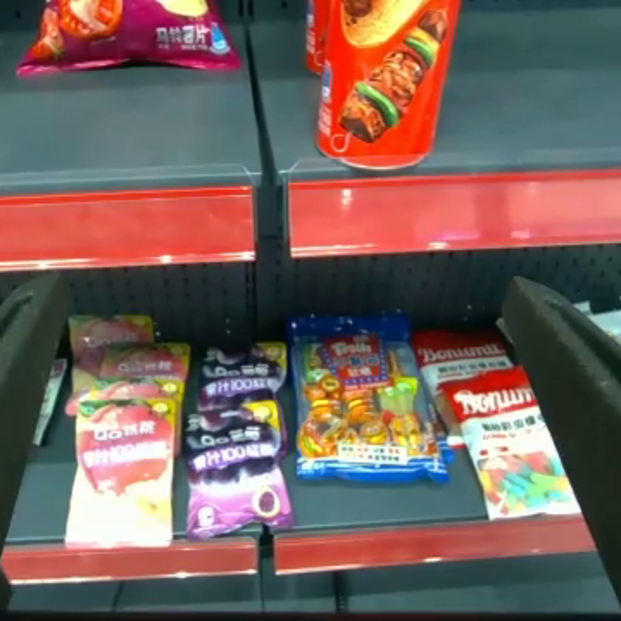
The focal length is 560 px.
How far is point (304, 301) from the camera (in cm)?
75.0
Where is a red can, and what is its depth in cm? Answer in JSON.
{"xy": [390, 35], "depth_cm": 25.7}
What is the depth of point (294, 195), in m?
0.295
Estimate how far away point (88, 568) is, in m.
0.582
